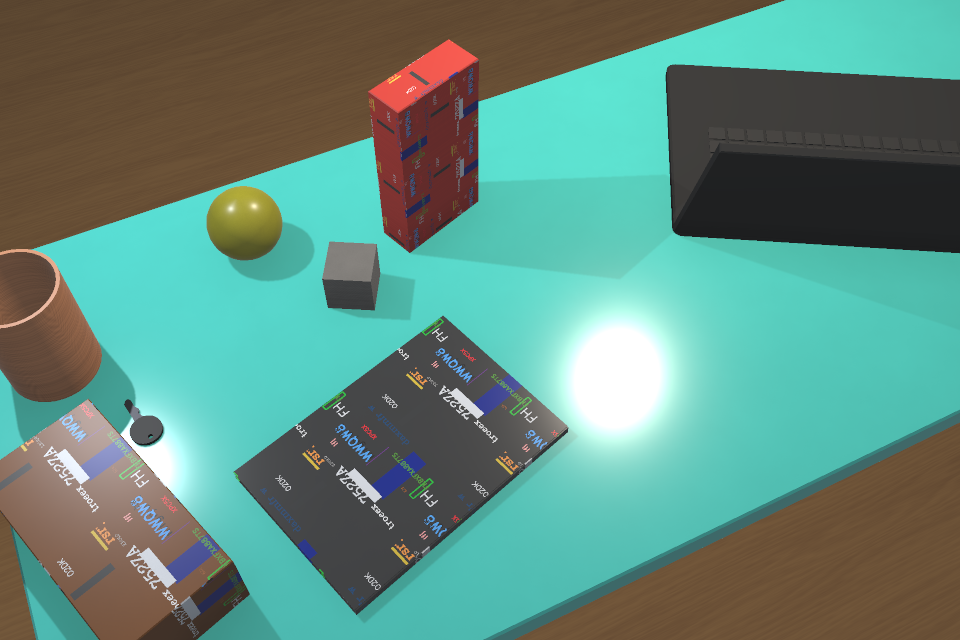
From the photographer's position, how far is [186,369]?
853 mm

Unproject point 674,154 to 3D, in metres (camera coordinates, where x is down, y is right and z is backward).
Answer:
(-0.162, 0.191, -0.985)

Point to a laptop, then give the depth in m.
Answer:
(814, 177), 0.764 m

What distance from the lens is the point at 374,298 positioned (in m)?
0.883

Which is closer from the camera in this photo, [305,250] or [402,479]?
[402,479]

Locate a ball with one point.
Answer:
(244, 223)

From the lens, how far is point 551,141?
1.012 meters

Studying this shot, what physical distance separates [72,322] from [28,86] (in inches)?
66.87

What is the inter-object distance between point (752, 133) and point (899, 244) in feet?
0.596

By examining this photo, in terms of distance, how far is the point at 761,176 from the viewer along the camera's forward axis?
30.34 inches

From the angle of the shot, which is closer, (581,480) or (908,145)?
(581,480)

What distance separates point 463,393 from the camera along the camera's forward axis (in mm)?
829

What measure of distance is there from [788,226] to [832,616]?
35.78 inches

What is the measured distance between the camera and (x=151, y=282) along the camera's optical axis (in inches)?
35.68

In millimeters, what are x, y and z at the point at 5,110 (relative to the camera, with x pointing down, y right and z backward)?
(-461, -1044, -2211)

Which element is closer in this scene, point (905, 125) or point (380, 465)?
point (380, 465)

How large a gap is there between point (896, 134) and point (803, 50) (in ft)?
0.509

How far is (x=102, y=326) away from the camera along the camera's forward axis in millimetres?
878

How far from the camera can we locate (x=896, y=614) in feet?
5.138
